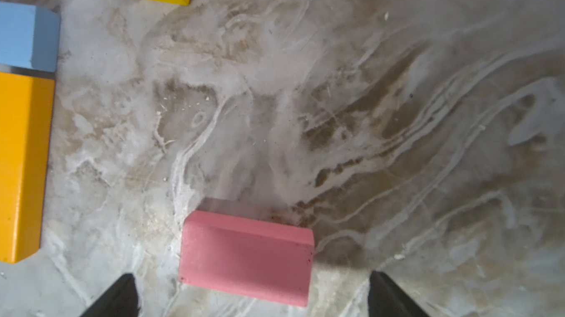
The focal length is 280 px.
Is the pink block less than 0.04 m from where the fingers end? Write 1 for yes and 0 for no.
1
